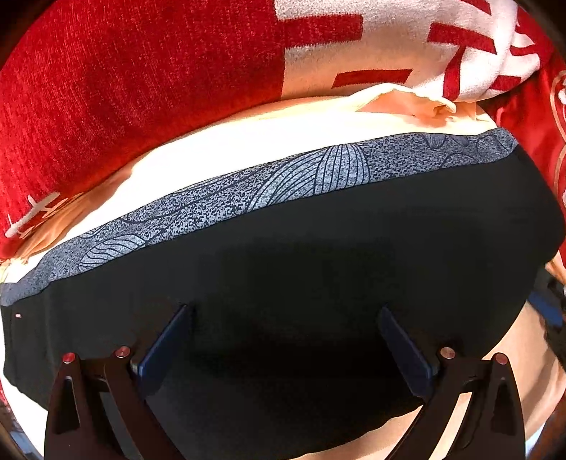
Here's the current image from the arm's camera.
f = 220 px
Along the viewing direction, how far away is pixel (437,193)? A rough figure will do. 13 centimetres
How far from the camera would you say the folded pants located at (318,254) is? A rough figure will do. 13 centimetres
Depth estimate for pixel (149,247), please. A rough figure will do. 14 centimetres
